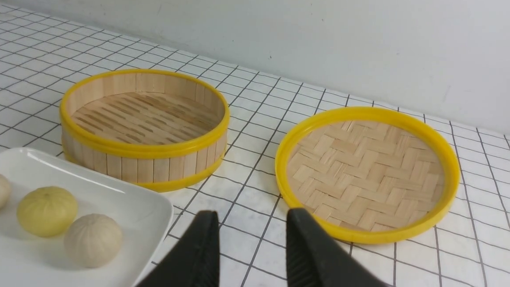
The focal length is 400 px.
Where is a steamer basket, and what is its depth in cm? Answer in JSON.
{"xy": [146, 116], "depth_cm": 59.5}
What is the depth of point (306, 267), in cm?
8.6
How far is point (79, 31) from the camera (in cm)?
94.0
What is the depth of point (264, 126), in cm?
66.4
